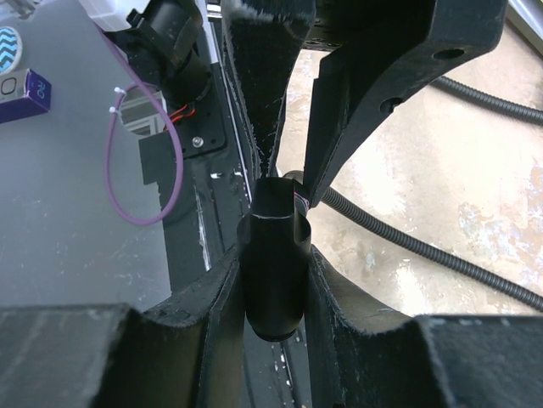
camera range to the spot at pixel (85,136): 45.8 centimetres
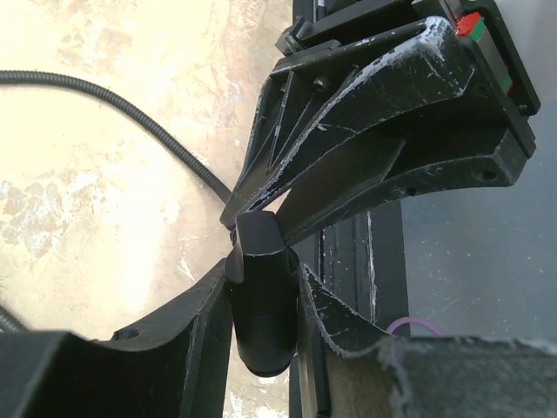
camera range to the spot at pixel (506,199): 50.6 centimetres
